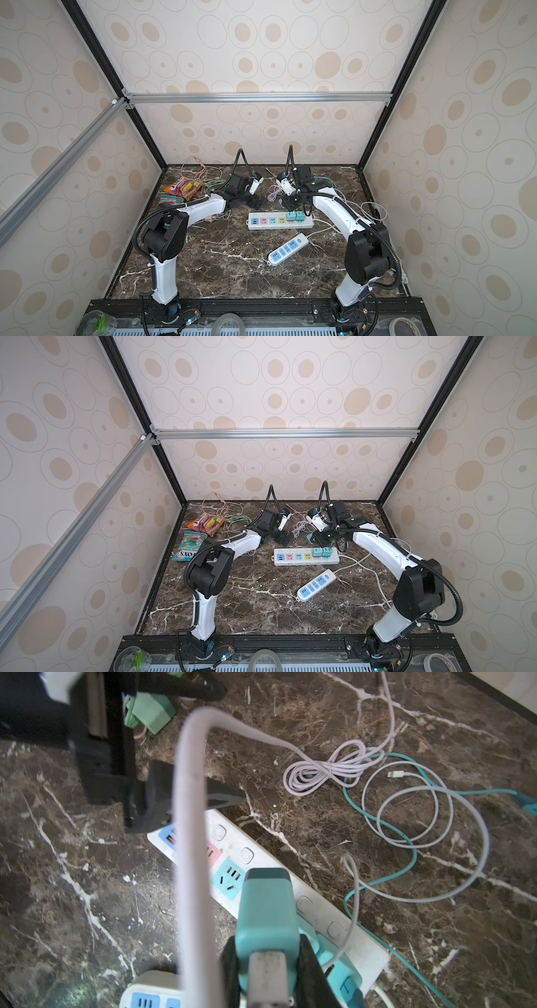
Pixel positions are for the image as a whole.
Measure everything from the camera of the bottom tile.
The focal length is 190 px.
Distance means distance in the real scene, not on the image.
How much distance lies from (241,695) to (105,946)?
14.67 inches

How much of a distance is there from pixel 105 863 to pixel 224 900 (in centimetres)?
18.4

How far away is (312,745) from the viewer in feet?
0.849

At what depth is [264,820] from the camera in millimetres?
253

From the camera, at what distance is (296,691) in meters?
0.267

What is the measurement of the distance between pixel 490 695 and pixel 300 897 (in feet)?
1.179

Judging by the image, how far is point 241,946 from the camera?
0.073 metres

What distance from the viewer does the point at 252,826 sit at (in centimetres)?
25.3

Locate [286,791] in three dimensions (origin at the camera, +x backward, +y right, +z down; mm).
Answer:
(-255, 24, -58)

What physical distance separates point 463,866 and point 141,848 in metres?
0.417

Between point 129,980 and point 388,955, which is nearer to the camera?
point 388,955

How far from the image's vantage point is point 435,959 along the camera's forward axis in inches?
8.78

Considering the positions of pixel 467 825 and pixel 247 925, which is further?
pixel 467 825

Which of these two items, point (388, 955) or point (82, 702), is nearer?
point (82, 702)

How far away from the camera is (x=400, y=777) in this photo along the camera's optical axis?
9.72 inches

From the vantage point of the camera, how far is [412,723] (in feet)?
0.830

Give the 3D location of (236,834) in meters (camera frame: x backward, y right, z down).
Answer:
(-0.222, -0.038, -0.004)
